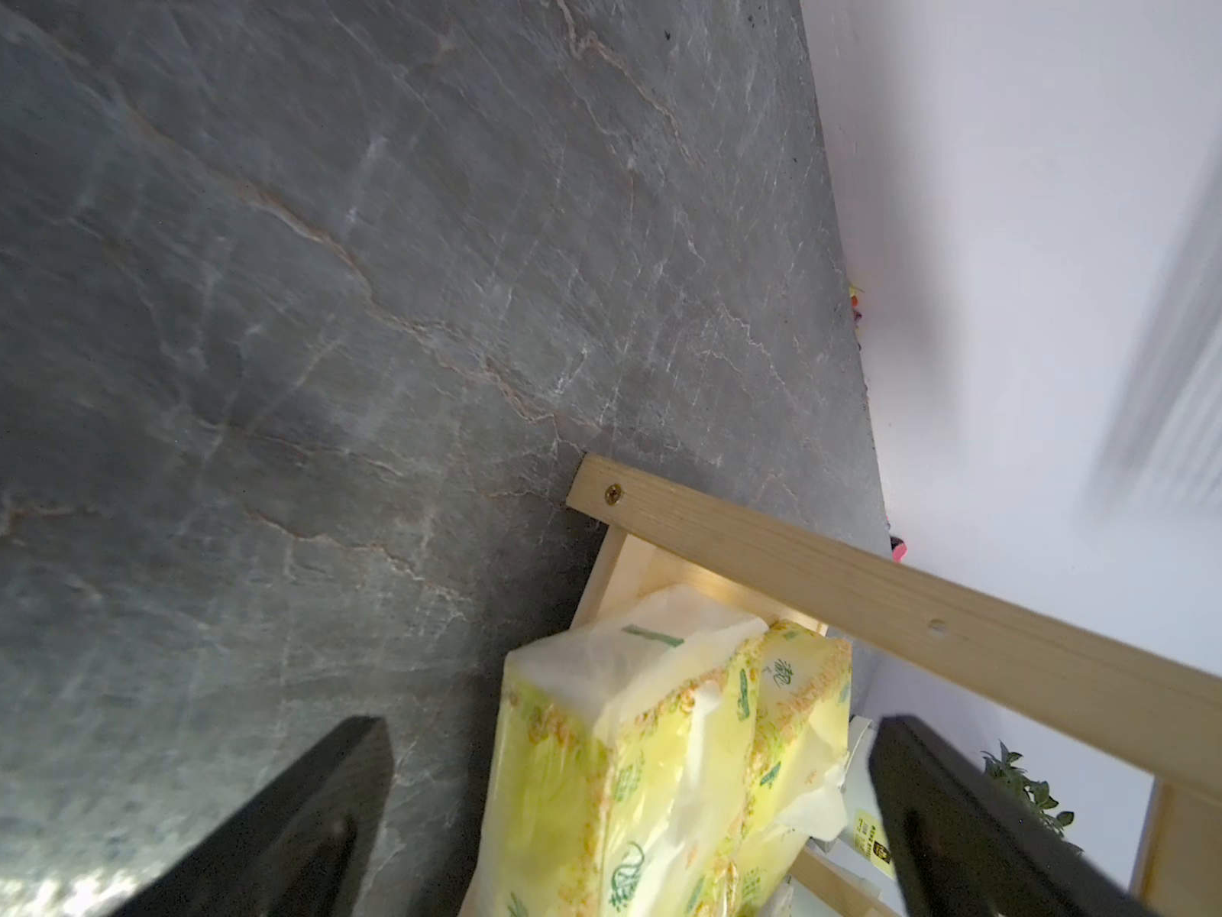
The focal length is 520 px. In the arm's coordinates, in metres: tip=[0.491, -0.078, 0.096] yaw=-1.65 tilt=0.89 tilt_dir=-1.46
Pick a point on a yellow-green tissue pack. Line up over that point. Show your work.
Yellow-green tissue pack: at (627, 708)
Going straight down, the gripper lands at: (406, 590)
Gap right in the image: about 0.024 m
Gap up in the image: about -0.021 m
Image right, in the arm's axes = (cos(yaw), sin(yaw)) = (cos(-1.65), sin(-1.65)) = (-0.079, -0.997)
Image up, in the arm's axes = (-sin(yaw), cos(yaw)) = (0.997, -0.079)
Move = gap right * image right + gap up * image up = 0.024 * (-0.079, -0.997) + (-0.021) * (0.997, -0.079) = (-0.023, -0.022) m
New position = tip + move = (0.491, -0.078) + (-0.023, -0.022) = (0.468, -0.100) m
Length of the move = sqrt((-0.023)^2 + (-0.022)^2) = 0.032 m
Lined up before the move (within 0.02 m)? 0.032 >= 0.02, so no
